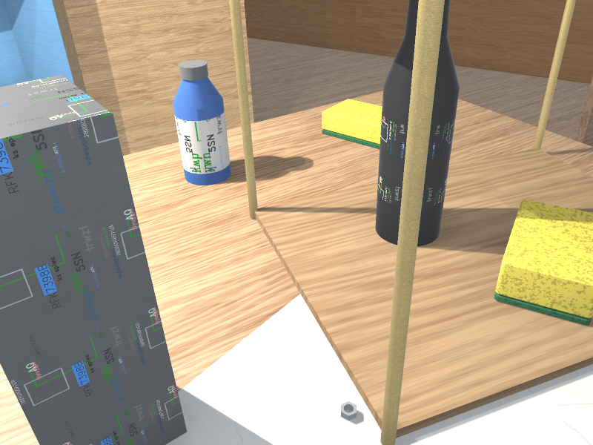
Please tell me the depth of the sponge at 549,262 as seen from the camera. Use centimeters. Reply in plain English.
The camera is separated from the sponge at 549,262 by 37.9 cm.

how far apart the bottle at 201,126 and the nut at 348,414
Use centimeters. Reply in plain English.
The distance separating the bottle at 201,126 and the nut at 348,414 is roughly 35.5 cm.

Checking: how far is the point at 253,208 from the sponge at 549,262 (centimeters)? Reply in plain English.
distance from the point at 253,208 to the sponge at 549,262 is roughly 27.6 cm

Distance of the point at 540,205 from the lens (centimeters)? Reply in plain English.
In this image, the depth of the point at 540,205 is roughly 44.8 cm.

